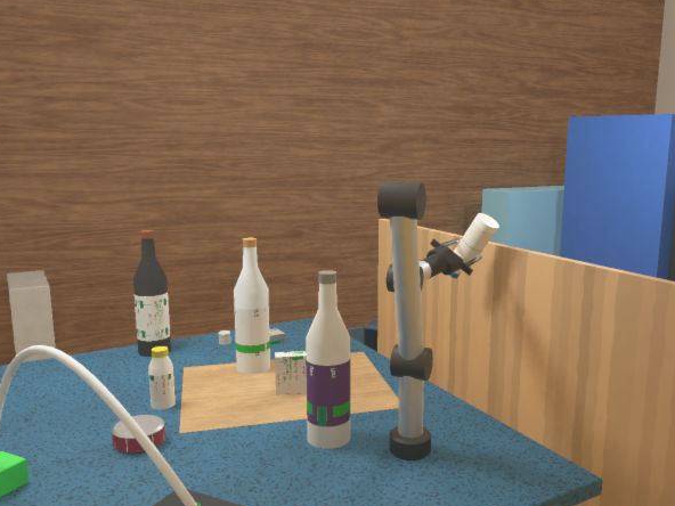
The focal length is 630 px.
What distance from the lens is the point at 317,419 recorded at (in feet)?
3.527

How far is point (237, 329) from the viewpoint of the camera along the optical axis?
4.668 feet

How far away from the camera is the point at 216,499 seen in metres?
0.803

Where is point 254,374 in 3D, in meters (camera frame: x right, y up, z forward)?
(-0.184, -0.274, 1.425)

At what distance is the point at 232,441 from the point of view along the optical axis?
1.113m

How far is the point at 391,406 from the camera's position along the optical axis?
1242 millimetres

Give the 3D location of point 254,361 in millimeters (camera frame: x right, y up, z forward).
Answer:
(-183, -246, 1424)

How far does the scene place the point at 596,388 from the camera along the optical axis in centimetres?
122.8

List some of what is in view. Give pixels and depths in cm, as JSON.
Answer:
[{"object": "can", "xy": [129, 443], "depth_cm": 107.1}, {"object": "bottle", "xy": [476, 239], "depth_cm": 139.7}]

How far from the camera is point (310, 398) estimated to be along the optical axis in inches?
42.45

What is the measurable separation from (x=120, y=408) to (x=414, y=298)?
439 mm

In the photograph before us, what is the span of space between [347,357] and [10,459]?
53.3cm

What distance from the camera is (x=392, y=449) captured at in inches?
41.07
